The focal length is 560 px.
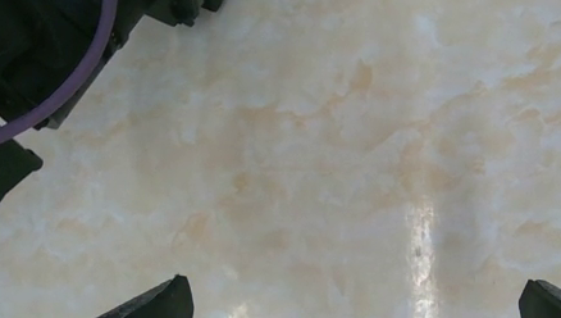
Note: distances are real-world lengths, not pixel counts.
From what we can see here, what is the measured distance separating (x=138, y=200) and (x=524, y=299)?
34.7cm

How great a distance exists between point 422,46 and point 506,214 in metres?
0.12

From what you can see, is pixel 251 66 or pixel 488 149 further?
pixel 251 66

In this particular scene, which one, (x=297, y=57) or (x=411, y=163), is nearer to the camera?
(x=411, y=163)

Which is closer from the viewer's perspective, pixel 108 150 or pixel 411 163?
pixel 411 163

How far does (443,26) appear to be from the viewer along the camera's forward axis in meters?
0.36

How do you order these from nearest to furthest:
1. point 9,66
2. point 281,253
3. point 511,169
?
point 9,66, point 511,169, point 281,253

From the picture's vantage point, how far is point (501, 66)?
1.114ft

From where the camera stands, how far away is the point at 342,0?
1.268ft

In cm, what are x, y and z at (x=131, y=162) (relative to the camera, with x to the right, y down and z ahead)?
(-11.1, 0.4, 44.5)

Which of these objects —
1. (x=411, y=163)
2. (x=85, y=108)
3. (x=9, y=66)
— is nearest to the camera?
(x=9, y=66)

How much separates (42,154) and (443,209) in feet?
1.06

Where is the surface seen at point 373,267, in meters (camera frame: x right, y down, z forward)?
(0.062, 0.072, 0.362)

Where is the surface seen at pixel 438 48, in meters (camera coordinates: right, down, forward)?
(0.103, -0.072, 0.357)

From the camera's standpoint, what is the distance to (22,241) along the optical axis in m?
0.48

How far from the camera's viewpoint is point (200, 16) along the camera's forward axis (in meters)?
0.43

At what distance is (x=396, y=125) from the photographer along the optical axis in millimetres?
364

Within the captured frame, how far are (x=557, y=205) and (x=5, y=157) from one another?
31.6 centimetres

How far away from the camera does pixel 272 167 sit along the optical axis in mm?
398

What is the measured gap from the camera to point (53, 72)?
1.066 ft

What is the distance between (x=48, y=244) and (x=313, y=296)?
8.97 inches

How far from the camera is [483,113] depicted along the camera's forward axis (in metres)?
0.34

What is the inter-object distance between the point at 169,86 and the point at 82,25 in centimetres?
10.8
